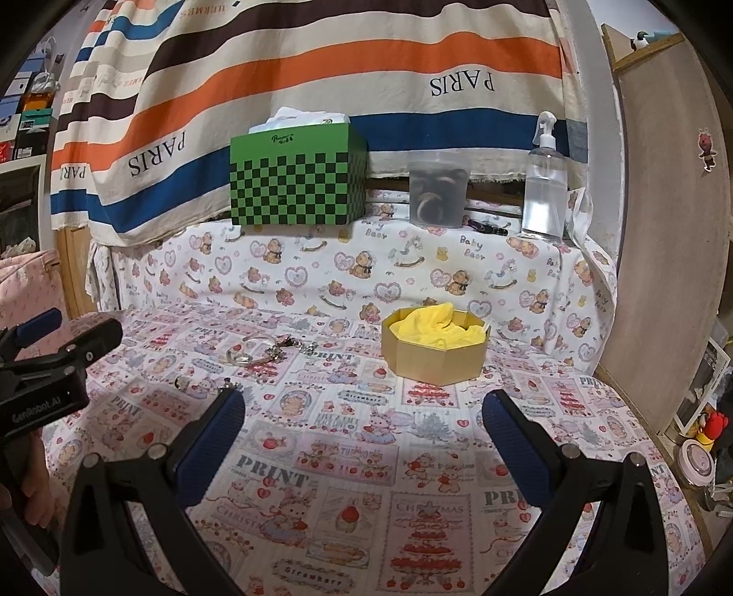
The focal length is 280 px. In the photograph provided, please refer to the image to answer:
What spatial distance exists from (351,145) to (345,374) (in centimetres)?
27.4

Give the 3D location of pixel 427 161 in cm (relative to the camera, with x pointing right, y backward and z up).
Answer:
(8.1, -32.0, 19.0)

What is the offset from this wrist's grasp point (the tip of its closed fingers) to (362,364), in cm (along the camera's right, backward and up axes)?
(-0.4, -17.4, -2.4)

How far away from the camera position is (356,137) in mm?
326

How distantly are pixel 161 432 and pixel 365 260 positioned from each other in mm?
314

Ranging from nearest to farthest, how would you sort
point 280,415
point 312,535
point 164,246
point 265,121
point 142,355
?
point 312,535 → point 280,415 → point 142,355 → point 265,121 → point 164,246

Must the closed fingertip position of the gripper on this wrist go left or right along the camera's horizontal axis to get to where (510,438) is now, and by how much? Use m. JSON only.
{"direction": "right", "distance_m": 0.047}

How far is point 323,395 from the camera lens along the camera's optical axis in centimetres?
24.9

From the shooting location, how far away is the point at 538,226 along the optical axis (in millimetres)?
362

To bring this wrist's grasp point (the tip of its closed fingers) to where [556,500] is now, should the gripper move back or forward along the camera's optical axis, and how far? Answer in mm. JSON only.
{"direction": "back", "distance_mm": 86}

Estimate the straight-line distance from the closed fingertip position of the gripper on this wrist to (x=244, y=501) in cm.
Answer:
11.9

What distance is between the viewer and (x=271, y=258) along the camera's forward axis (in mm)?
394

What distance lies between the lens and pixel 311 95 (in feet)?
1.19

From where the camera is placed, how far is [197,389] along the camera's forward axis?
236 mm

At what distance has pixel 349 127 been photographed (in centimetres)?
28.7

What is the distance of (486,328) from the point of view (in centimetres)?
30.3

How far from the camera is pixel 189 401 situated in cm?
21.7

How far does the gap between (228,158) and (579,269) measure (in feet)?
1.86

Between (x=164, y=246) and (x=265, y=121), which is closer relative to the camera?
(x=265, y=121)

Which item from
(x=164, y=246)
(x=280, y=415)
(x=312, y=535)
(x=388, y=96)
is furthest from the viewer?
(x=164, y=246)

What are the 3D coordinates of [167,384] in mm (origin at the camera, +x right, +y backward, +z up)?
(-203, -230, -78)

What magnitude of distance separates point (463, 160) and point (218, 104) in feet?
1.26

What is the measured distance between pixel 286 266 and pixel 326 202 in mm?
116

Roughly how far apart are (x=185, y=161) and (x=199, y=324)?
268 millimetres

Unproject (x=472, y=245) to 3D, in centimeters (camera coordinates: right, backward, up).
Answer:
(13.9, -33.7, 8.3)

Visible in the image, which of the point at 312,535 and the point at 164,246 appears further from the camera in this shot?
the point at 164,246
